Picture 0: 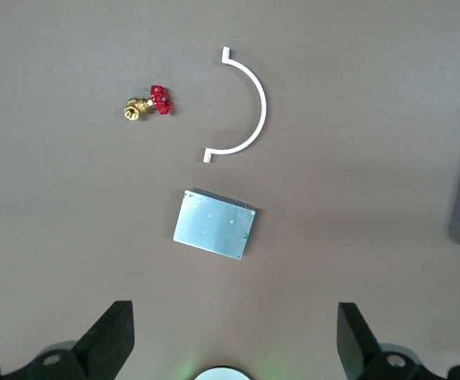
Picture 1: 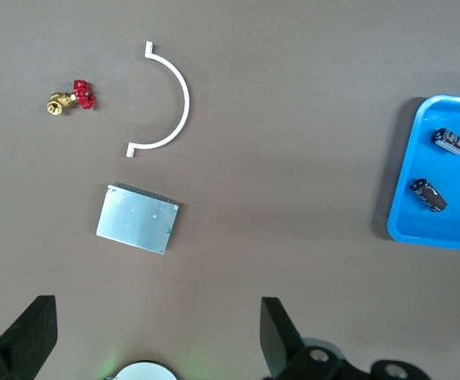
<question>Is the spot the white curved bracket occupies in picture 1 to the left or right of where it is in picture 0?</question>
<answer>left</answer>
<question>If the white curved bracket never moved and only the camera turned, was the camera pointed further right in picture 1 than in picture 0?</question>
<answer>yes</answer>
